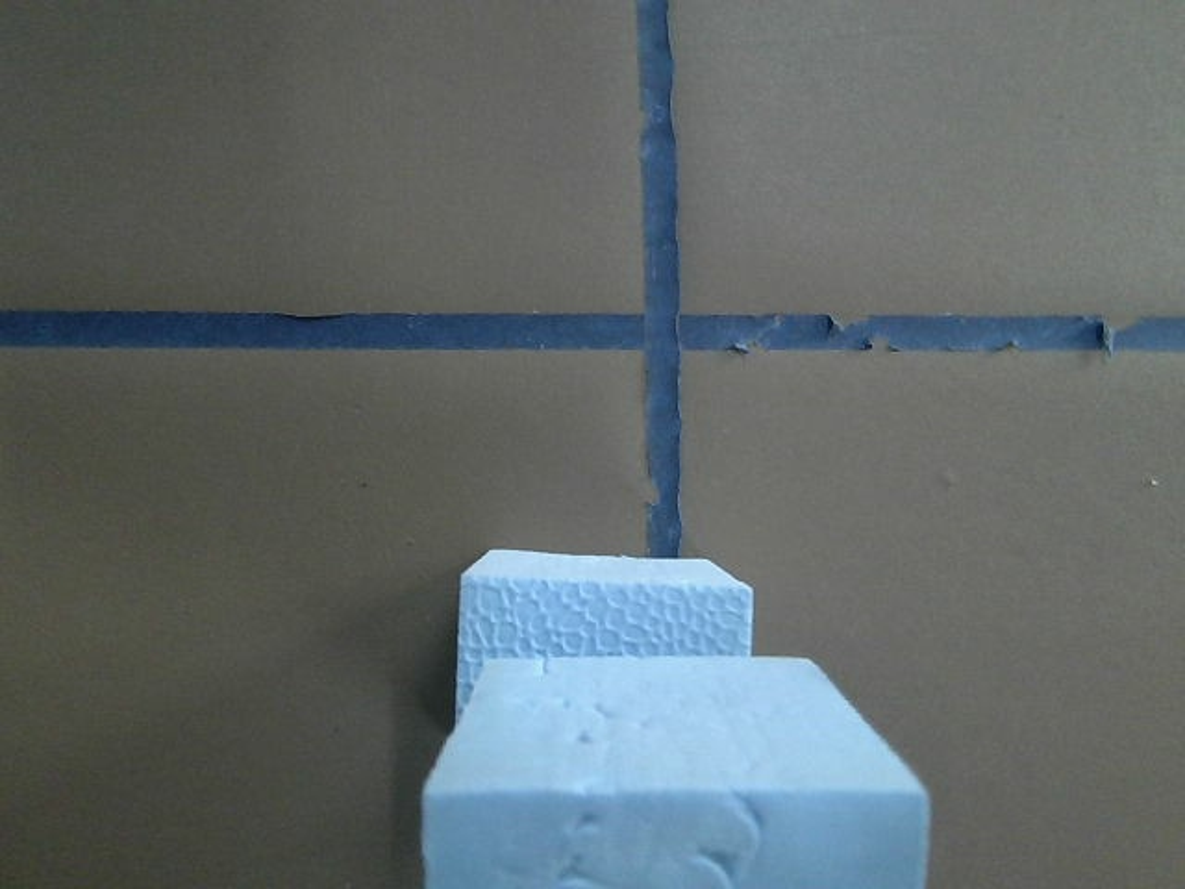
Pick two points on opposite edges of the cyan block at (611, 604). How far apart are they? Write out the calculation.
Physical span ≈ 5.9 cm
Endpoints: (459, 635), (734, 579)
Span in pixels = sqrt((734 - 459)^2 + (635 - 579)^2) = 281 px
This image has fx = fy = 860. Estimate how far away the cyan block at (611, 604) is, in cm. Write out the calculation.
Distance = focal length * physical span / span in pixels = 860 * 5.9 / 281 = 18.1 cm
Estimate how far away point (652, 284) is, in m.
0.234
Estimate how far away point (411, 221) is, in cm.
23.2
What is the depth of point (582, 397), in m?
0.232
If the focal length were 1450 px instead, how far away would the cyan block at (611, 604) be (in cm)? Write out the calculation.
Distance = focal length * physical span / span in pixels = 1450 * 5.9 / 281 = 30.4 cm
